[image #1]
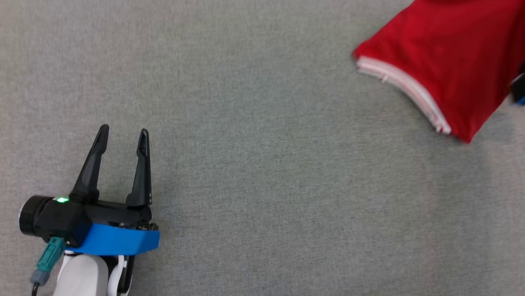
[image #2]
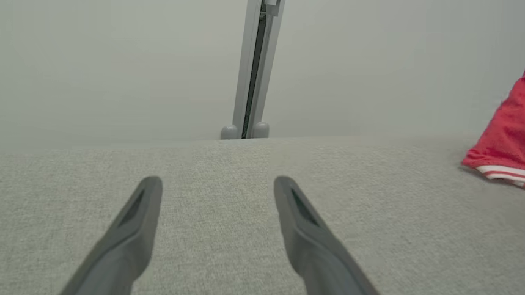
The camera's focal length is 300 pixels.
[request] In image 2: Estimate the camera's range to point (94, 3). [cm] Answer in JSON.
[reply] {"estimate_cm": 47.4}
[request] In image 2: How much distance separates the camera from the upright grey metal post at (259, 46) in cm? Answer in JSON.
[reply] {"estimate_cm": 65.2}
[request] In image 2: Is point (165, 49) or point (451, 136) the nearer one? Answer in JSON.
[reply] {"estimate": "point (451, 136)"}
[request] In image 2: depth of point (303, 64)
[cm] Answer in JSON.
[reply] {"estimate_cm": 69.3}
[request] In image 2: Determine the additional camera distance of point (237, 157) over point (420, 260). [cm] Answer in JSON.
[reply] {"estimate_cm": 10.1}
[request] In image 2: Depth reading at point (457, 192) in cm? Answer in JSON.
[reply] {"estimate_cm": 28.5}
